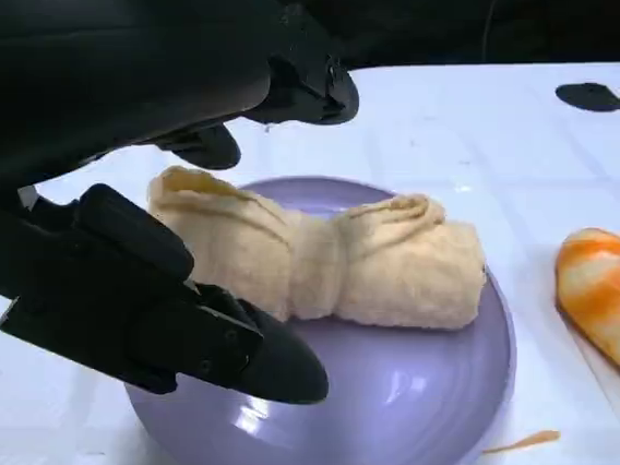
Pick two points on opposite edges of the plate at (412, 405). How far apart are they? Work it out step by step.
Physical size ≈ 15.5 cm
Edge pixels: (162, 446), (514, 362)
Size in the image = √((514 - 162)² + (446 - 362)²) = 362 px
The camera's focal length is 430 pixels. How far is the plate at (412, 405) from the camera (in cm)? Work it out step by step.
Distance = focal length · physical size / size in the image = 430 · 15.5 / 362 = 18.4 cm
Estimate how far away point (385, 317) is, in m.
0.212
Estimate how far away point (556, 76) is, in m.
0.431
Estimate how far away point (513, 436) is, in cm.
19.0
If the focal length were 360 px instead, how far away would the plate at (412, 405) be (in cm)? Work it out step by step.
Distance = focal length · physical size / size in the image = 360 · 15.5 / 362 = 15.4 cm
